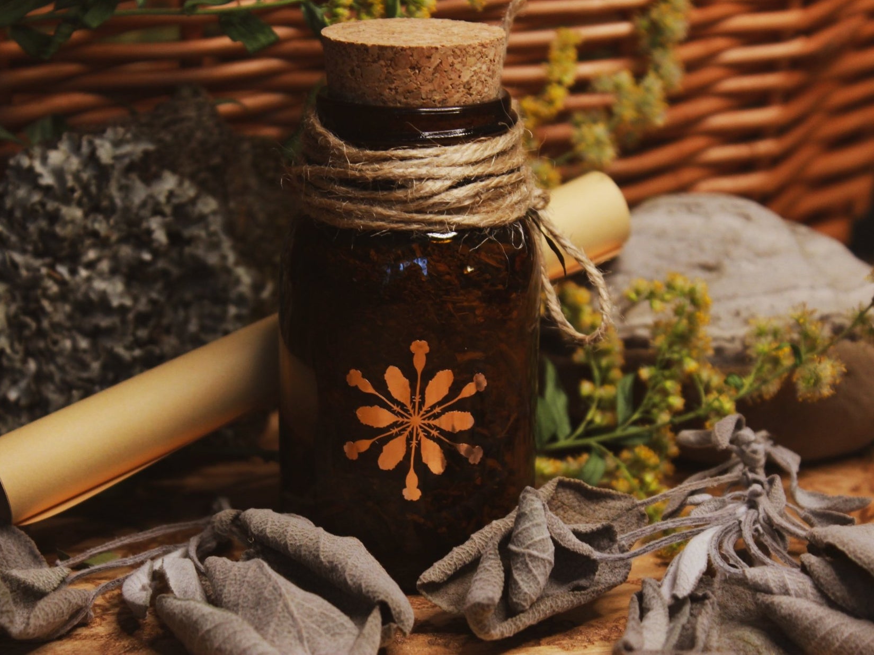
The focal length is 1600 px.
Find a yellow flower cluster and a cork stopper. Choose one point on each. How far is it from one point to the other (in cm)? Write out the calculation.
Yellow flower cluster: pixel (675, 373), depth ≈ 36.4 cm
Cork stopper: pixel (413, 62), depth ≈ 30.4 cm
Offset across the image ≈ 8.7 cm
Depth offset = 36.4 - 30.4 = 6.0 cm
Total distance = √(offset across the image² + depth offset²) = √(8.7² + 6.0²) = 10.6 cm
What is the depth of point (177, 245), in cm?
38.3
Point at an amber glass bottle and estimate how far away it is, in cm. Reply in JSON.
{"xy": [408, 361], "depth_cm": 31.5}
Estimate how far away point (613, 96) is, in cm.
41.9
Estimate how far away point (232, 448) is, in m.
0.385
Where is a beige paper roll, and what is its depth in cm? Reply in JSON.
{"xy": [201, 394], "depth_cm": 34.7}
